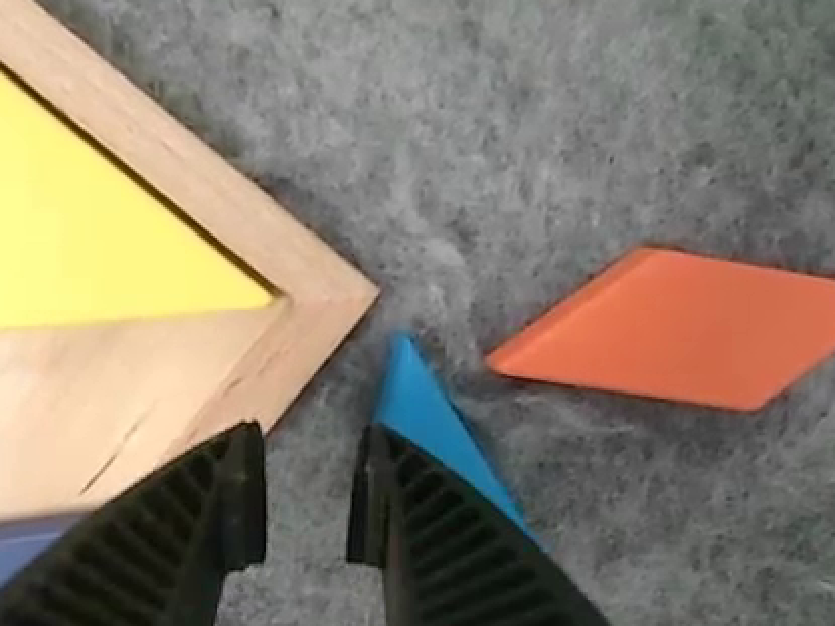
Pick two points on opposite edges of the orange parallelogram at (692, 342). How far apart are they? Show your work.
Actual size ≈ 2.5 cm
Endpoints: (683, 404), (705, 256)
Size in pixels = √((705 − 683)² + (404 − 256)²) = 150 px
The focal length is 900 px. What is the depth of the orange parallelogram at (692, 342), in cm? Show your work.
Distance = focal length × actual size ÷ size in pixels = 900 × 2.5 ÷ 150 = 15.0 cm
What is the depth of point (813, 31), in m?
0.16
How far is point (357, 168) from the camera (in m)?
0.15
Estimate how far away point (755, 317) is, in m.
0.16
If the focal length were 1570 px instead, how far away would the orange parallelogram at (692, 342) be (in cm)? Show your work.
Distance = focal length × actual size ÷ size in pixels = 1570 × 2.5 ÷ 150 = 26.2 cm
